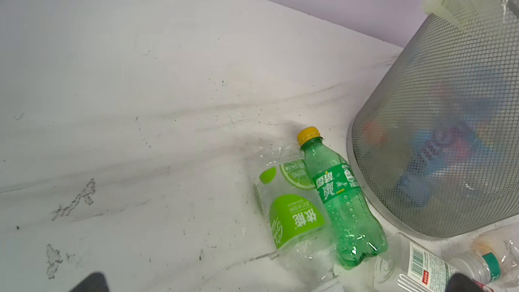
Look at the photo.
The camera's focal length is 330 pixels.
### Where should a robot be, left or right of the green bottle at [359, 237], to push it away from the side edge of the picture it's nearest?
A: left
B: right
B

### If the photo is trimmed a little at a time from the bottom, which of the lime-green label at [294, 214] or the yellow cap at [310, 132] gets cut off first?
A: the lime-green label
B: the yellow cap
A

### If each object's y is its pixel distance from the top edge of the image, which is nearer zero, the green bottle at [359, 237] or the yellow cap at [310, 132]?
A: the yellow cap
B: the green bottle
A

